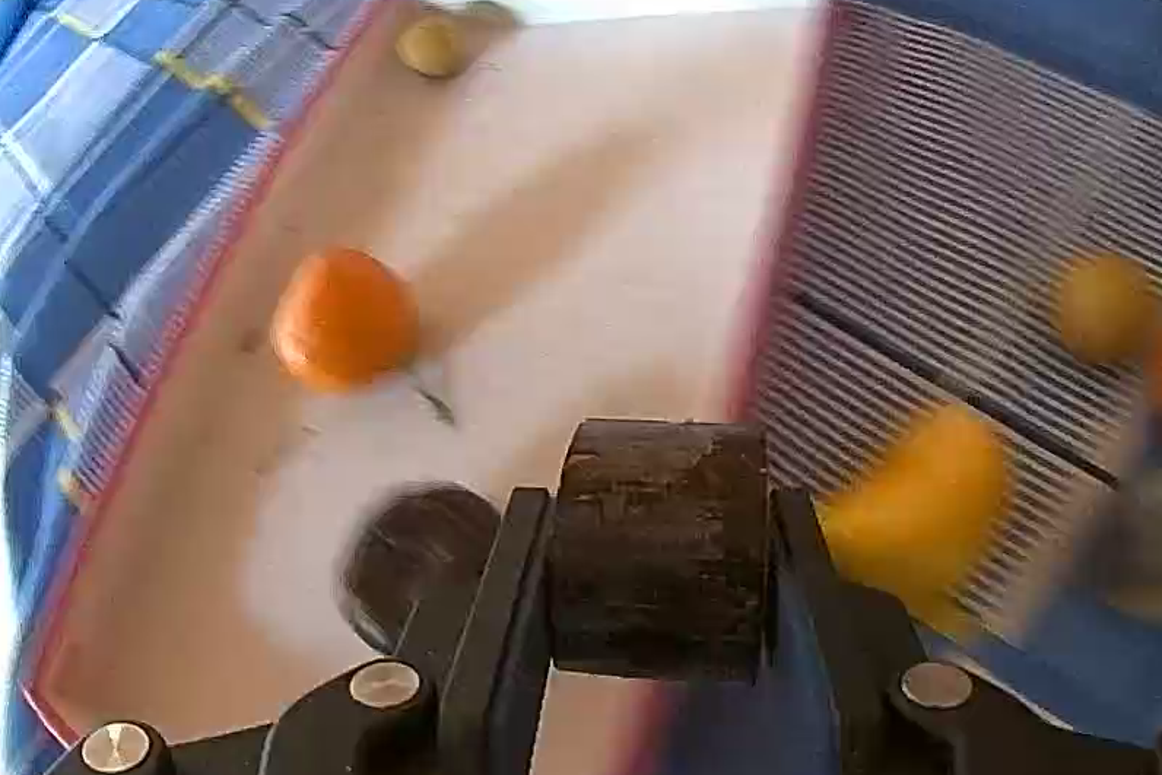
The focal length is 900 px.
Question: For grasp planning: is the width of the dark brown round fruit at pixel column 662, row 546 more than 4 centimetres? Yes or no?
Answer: no

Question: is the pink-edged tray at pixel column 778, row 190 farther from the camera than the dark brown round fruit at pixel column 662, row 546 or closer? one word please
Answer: farther

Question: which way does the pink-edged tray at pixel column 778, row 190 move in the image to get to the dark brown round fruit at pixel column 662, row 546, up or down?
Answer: down

